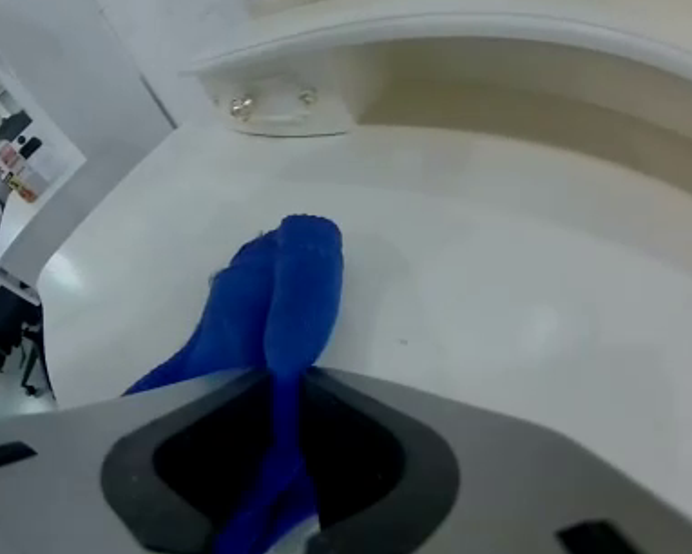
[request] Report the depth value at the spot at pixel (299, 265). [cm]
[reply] 12
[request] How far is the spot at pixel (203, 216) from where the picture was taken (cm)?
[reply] 21
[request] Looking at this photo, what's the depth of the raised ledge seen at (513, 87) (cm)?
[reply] 20
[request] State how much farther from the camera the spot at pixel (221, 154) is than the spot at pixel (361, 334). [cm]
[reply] 11
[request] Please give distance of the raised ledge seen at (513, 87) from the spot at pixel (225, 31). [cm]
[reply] 41
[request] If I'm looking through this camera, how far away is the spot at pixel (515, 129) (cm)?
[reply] 18
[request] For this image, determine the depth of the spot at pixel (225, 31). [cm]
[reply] 29
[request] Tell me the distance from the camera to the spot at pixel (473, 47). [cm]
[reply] 19
